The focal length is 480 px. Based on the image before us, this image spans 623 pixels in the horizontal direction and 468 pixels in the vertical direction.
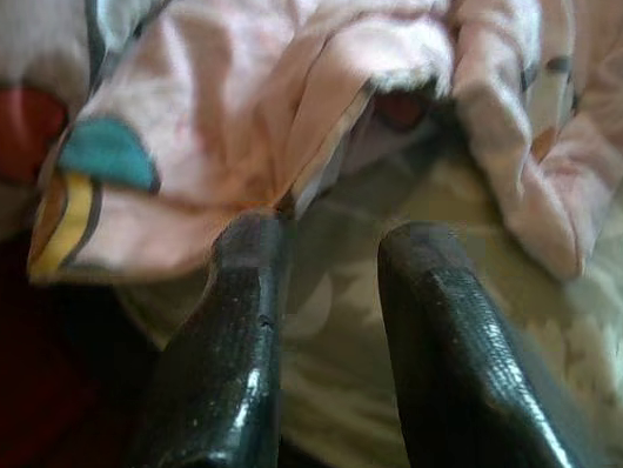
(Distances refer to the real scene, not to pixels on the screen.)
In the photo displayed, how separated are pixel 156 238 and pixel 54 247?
4.3 centimetres

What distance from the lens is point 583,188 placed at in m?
0.250

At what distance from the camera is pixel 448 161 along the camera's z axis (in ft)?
0.897

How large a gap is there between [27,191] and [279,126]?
0.551 feet

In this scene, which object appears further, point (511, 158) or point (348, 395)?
point (348, 395)

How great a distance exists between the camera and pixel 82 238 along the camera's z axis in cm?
20.4

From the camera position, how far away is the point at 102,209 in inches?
8.30

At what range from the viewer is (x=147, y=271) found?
20.1 centimetres

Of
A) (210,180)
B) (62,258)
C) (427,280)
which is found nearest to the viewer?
(427,280)

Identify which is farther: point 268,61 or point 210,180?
point 268,61

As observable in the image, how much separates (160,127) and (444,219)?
0.527 feet

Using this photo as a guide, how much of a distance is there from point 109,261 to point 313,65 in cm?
12.5

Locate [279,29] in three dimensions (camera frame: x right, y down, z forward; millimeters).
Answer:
(-20, -125, 287)

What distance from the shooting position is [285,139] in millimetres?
211

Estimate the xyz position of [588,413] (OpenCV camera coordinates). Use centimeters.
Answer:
(14.2, 9.2, 24.7)

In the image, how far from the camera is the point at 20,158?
0.255 m

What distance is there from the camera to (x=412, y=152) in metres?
0.277

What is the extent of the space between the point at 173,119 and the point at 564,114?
225mm

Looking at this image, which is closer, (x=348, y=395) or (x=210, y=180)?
(x=210, y=180)

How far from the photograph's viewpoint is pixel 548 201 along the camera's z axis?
23.9cm

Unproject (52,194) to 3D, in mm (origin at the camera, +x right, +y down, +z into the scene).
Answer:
(-120, -18, 215)

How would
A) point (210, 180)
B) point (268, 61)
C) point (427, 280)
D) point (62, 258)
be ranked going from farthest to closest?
point (268, 61) → point (210, 180) → point (62, 258) → point (427, 280)

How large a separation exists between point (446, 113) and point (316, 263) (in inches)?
4.47
